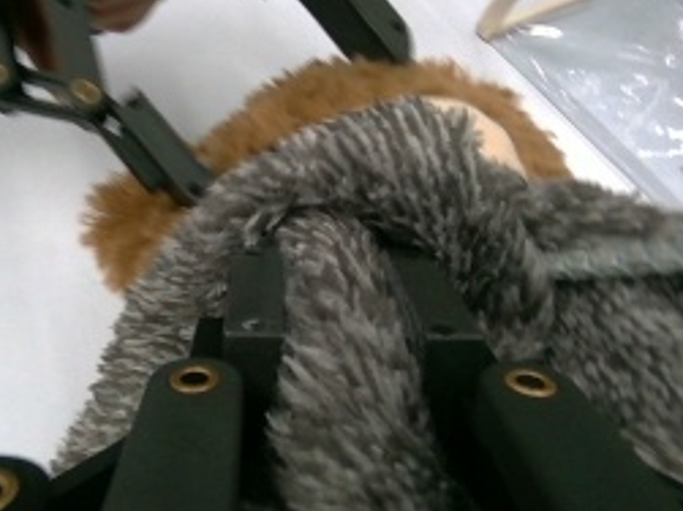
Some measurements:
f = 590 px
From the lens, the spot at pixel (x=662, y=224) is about 10.7 centimeters away.
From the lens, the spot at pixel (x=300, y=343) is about 7.8 centimeters away.
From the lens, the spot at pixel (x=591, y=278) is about 10.6 centimeters away.
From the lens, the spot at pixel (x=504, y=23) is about 33.1 centimeters away.
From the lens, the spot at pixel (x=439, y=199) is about 9.8 centimeters away.
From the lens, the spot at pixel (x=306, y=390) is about 7.3 centimeters away.
